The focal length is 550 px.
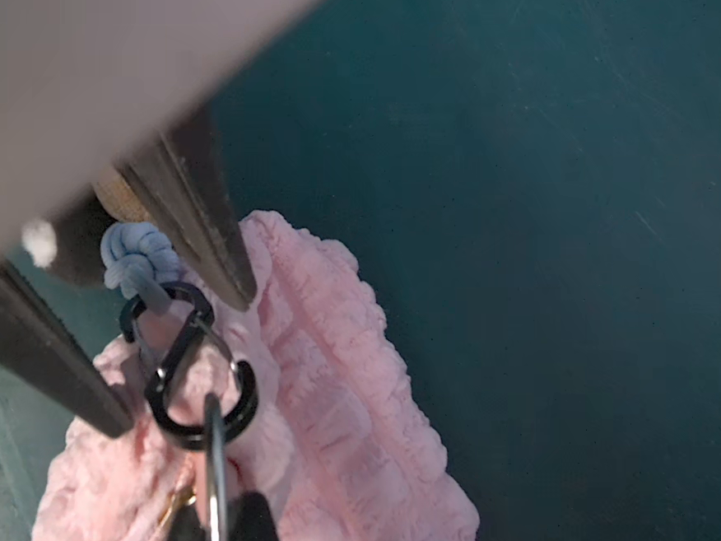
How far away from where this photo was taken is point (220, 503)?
0.092 meters

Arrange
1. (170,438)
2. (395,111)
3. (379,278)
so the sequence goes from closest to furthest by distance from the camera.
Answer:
(170,438) < (379,278) < (395,111)

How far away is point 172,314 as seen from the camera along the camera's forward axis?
0.141 m

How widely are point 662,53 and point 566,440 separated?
0.775 ft

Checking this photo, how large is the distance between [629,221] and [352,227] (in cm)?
15.0

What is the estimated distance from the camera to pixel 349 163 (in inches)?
12.25

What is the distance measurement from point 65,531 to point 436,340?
0.196m

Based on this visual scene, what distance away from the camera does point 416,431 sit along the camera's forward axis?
8.31 inches

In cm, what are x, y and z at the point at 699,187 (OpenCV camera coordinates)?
(17.5, -4.5, 37.3)

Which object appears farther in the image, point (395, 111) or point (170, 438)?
point (395, 111)

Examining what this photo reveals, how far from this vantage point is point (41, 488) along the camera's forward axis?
21.6cm

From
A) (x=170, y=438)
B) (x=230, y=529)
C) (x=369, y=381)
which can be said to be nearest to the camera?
(x=230, y=529)

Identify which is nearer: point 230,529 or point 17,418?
point 230,529

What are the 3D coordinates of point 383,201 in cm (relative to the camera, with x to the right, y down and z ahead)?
(0.9, -3.5, 31.0)

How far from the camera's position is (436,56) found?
0.351m

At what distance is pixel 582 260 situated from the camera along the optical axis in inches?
13.17

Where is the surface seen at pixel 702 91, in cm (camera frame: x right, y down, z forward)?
(19.1, -10.1, 39.8)

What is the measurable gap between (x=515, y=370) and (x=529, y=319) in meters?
0.027

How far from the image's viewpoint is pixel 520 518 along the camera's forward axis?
282mm

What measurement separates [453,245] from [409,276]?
0.098 feet

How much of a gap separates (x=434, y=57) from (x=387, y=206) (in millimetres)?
100

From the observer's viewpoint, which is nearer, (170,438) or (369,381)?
(170,438)

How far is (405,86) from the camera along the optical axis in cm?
33.8
